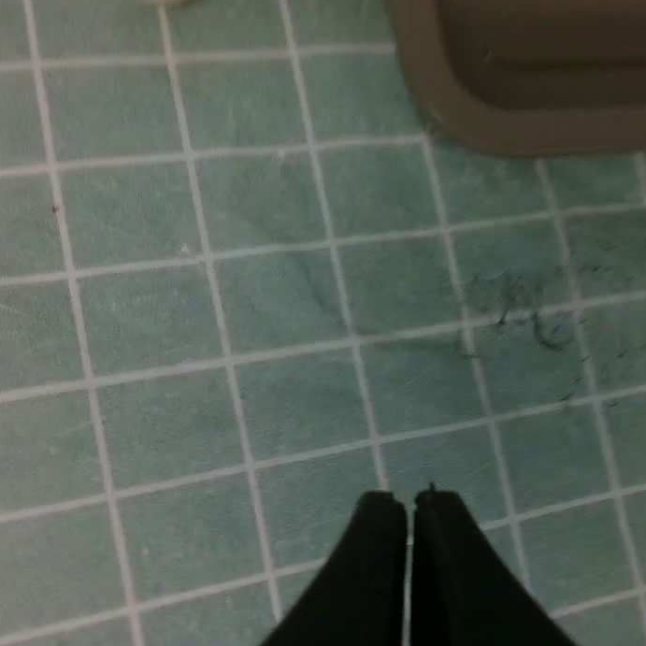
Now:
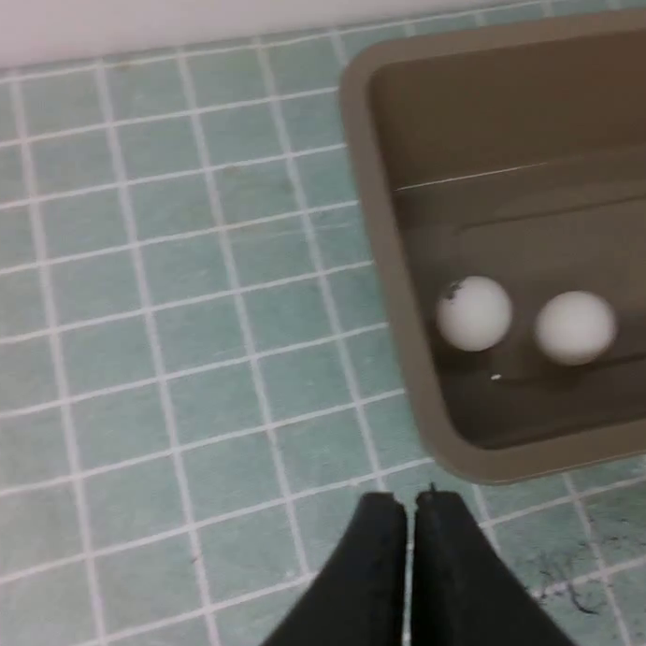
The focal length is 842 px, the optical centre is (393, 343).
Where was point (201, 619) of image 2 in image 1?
[61, 284]
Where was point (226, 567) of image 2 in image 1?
[99, 226]
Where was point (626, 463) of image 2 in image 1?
[621, 183]
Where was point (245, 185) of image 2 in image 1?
out of view
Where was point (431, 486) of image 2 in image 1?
[382, 170]
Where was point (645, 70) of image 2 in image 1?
out of view
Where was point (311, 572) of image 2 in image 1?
[214, 251]
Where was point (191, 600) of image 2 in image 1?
[47, 259]
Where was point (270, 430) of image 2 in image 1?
[176, 61]
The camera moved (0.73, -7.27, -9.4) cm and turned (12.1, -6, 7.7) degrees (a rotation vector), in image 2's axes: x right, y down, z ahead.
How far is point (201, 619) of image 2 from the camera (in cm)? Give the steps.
Same point in image 1: (61, 284)
Lens distortion: small
Corrected for the turn = (61, 284) rotated by (-12.1, 6, -7.7) degrees = (163, 500)
Shift in y = 500 - 619 = -119 px
Pixels from centre = 500 - 343 = 157 px
Depth = (focal length * move down - pixels from centre * move ahead) / shift = (842 * (-7.27) - 157 * (-9.4)) / (-119) = (-6121.34 - (-1475.8)) / (-119) = -4645.54 / (-119) = 39.0 cm
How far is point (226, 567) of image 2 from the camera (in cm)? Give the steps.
Same point in image 1: (99, 226)
Lens distortion: small
Corrected for the turn = (99, 226) rotated by (-12.1, 6, -7.7) degrees = (195, 438)
Shift in y = 438 - 567 = -129 px
Pixels from centre = 438 - 343 = 95 px
Depth = (focal length * move down - pixels from centre * move ahead) / shift = (842 * (-7.27) - 95 * (-9.4)) / (-129) = (-6121.34 - (-893)) / (-129) = -5228.34 / (-129) = 40.5 cm
